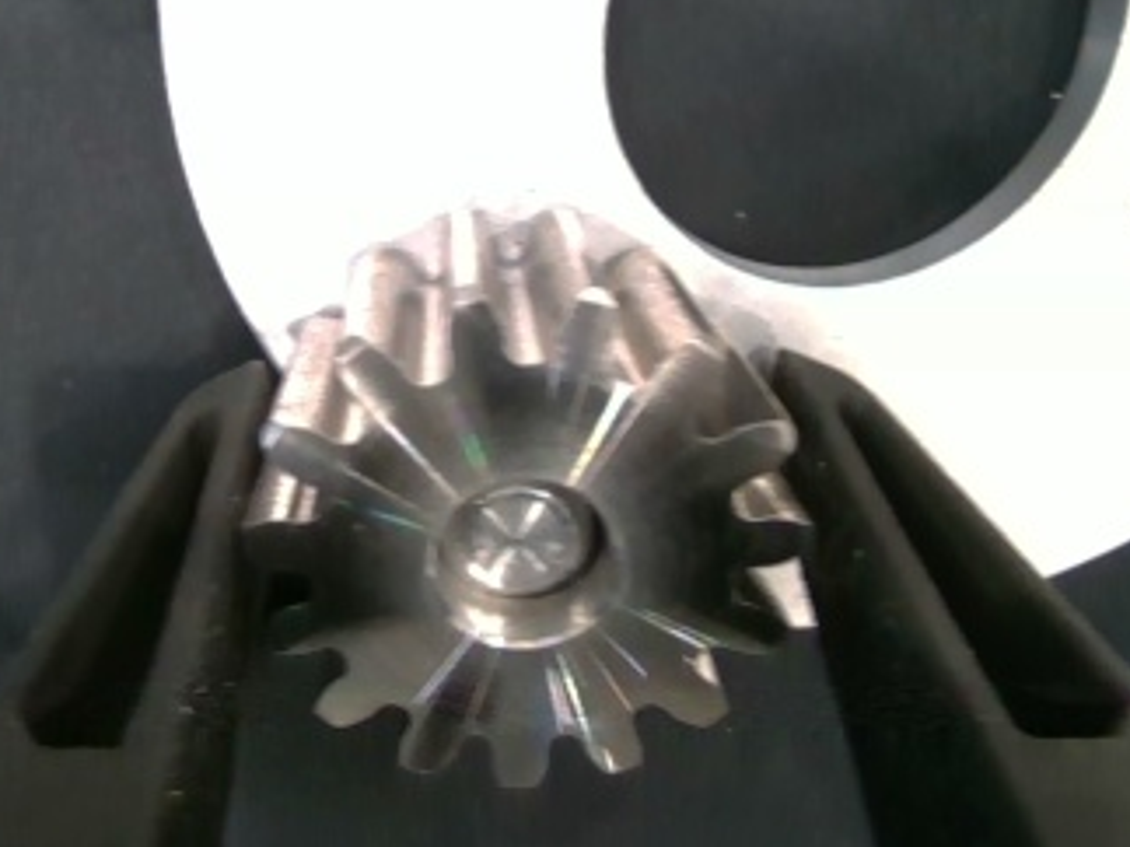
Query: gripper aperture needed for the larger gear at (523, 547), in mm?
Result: 44mm or so.
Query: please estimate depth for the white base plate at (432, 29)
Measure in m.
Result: That's 0.113m.
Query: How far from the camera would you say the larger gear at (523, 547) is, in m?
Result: Roughly 0.102m from the viewpoint.
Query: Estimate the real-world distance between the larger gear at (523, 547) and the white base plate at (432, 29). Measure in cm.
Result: Around 5.2cm.
